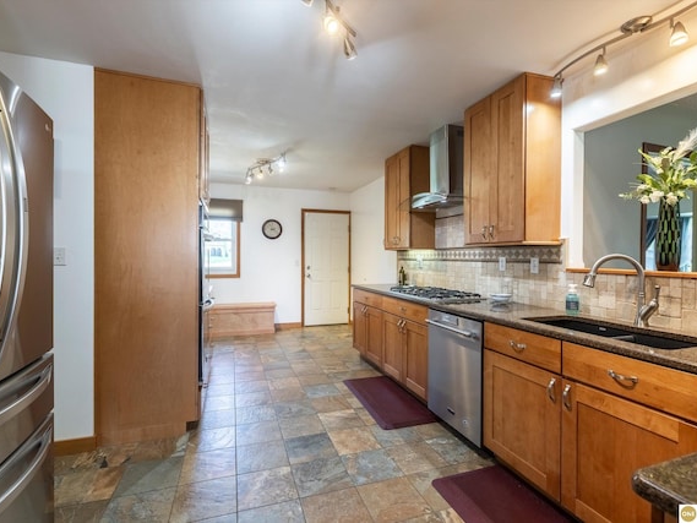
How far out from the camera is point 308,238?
6.34 meters

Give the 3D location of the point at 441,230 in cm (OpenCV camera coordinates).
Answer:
(102, -33, 387)

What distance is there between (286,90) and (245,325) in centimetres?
404

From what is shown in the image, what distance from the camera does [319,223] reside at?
21.0 feet

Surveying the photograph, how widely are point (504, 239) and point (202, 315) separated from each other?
232cm

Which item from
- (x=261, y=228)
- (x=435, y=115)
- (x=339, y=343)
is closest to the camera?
(x=435, y=115)

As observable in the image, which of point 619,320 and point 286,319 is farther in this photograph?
point 286,319

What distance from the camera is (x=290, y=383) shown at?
3.52 meters

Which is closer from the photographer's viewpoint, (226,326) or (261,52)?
(261,52)

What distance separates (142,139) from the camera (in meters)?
2.45

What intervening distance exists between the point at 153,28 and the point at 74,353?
1995 mm

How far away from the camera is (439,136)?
11.1 feet

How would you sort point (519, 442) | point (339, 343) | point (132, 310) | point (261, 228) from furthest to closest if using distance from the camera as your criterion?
point (261, 228), point (339, 343), point (132, 310), point (519, 442)

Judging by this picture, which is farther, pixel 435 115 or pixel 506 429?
pixel 435 115

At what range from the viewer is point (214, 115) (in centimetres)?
312

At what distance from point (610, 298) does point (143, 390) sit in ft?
9.96

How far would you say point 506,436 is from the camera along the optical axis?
1.98 metres

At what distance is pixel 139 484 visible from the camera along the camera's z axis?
2.00 meters

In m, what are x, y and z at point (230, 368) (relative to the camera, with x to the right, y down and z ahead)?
(-1.31, 1.19, 4.03)

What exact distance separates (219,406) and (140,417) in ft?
2.18

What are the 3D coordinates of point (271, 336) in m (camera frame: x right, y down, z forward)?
(-1.20, 1.17, 5.62)

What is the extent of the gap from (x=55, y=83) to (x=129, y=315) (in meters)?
1.53

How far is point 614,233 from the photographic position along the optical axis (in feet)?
8.00
